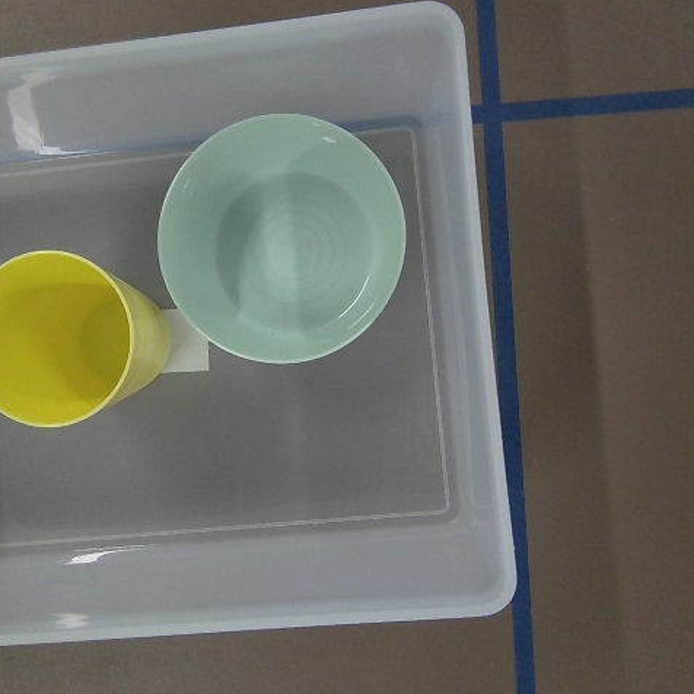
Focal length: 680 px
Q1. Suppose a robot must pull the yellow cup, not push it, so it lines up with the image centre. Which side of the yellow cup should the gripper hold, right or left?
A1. right

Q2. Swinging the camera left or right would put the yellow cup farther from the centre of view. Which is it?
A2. right

